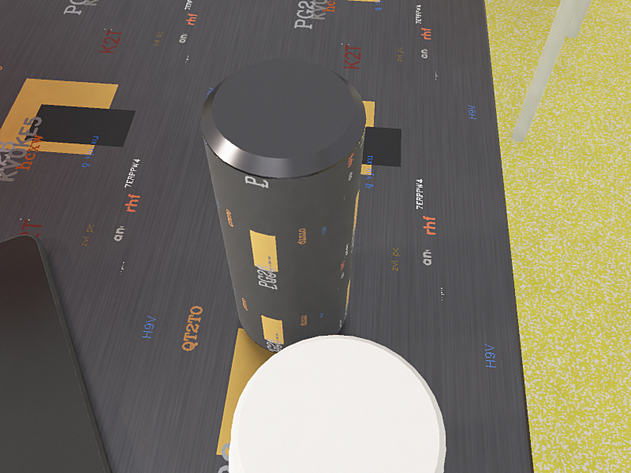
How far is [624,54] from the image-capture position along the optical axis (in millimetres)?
1452

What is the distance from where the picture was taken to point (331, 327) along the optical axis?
0.935 ft

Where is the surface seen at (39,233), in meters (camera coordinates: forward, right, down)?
(0.335, -0.146, -0.001)

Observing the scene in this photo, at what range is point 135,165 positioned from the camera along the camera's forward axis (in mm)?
363

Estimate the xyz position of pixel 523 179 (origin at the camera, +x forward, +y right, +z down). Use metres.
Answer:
(1.237, 0.405, -0.111)

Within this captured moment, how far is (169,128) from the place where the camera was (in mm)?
380

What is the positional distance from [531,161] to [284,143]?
1166 mm

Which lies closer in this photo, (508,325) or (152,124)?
(508,325)

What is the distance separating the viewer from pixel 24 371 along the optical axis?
0.282 m

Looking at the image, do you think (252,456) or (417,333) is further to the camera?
(417,333)

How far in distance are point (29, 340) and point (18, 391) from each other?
25 millimetres

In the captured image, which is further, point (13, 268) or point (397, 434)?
point (13, 268)

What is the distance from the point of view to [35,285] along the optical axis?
1.009 ft

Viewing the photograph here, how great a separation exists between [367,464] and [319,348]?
0.034 meters

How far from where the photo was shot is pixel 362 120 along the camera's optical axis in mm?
201

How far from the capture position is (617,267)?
44.17 inches

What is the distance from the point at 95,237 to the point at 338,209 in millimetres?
173

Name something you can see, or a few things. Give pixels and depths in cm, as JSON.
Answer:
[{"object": "can", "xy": [286, 194], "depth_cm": 19.5}]
